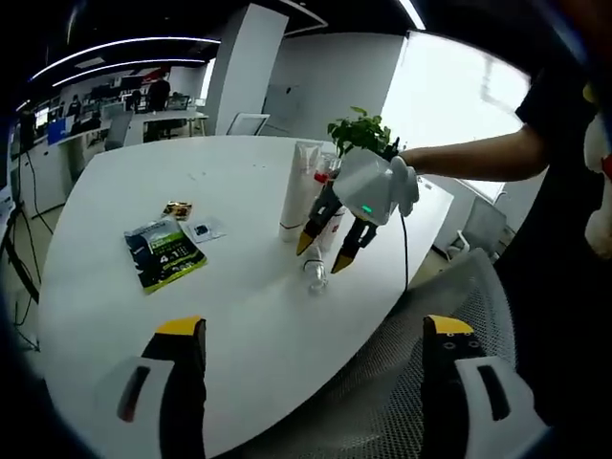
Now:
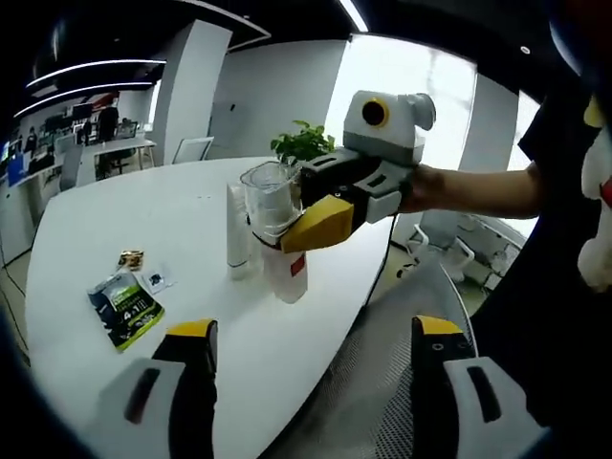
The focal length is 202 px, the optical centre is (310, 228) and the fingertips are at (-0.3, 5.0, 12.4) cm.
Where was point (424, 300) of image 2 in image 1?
[458, 295]
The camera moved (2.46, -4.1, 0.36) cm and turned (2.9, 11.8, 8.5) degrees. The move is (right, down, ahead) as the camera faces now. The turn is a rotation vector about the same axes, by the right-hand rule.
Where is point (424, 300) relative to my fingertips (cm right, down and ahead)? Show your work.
Same point in image 1: (458, 295)
Lens distortion: too large to triangulate
Depth by eye ≈ 25.5 cm
Right of the camera ≈ 17.1 cm
Down from the camera ≈ 10.8 cm
Offset = (right, down, depth) - fingertips = (17.1, 10.8, 25.5) - (-0.3, 5.0, 12.4) = (17.4, 5.8, 13.1) cm
Between the fingers? no
